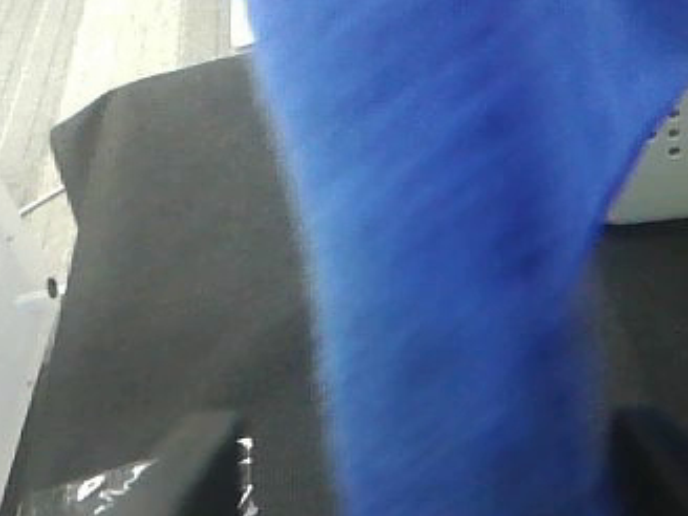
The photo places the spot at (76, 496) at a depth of 40.8 centimeters.
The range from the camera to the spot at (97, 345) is 46.3 centimeters.
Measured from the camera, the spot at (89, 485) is 41.0 centimeters away.
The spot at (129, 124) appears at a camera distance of 57.6 centimeters.
